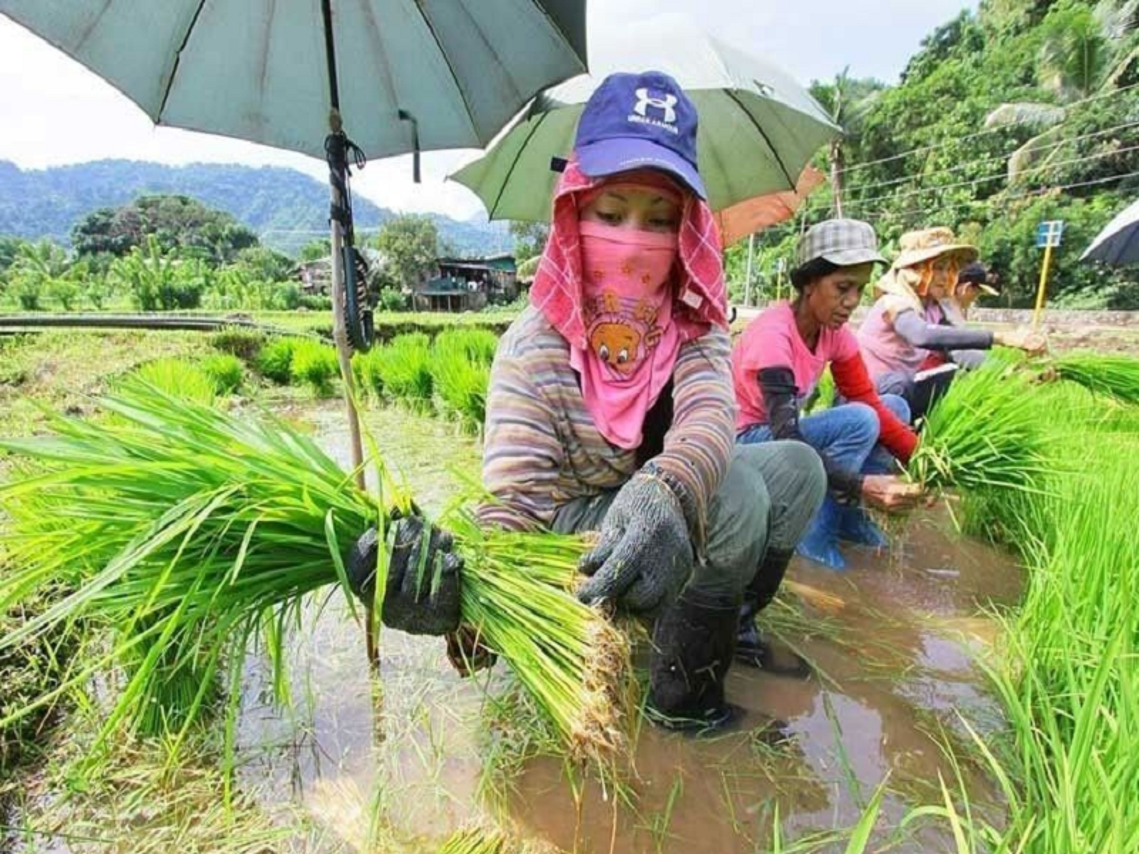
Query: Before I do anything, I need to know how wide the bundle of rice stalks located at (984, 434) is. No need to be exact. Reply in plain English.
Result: The bundle of rice stalks located at (984, 434): about 11 in.
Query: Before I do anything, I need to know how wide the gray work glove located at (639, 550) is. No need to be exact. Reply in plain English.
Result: The gray work glove located at (639, 550): about 5 in.
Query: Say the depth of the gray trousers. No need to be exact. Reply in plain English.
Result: Its depth is about 46 in.
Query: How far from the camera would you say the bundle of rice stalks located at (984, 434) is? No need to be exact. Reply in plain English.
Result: That's 69 in.
